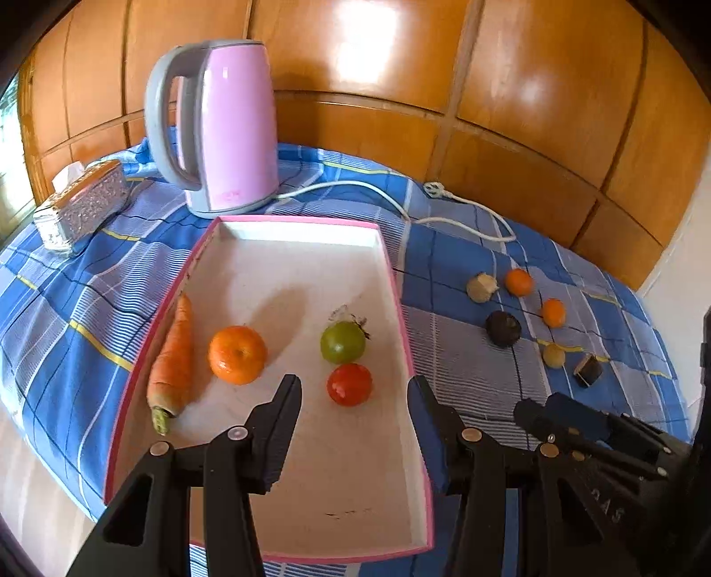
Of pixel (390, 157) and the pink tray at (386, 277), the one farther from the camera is pixel (390, 157).
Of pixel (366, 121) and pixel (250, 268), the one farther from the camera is pixel (366, 121).
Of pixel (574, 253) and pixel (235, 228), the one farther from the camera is pixel (574, 253).
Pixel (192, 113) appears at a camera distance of 209 mm.
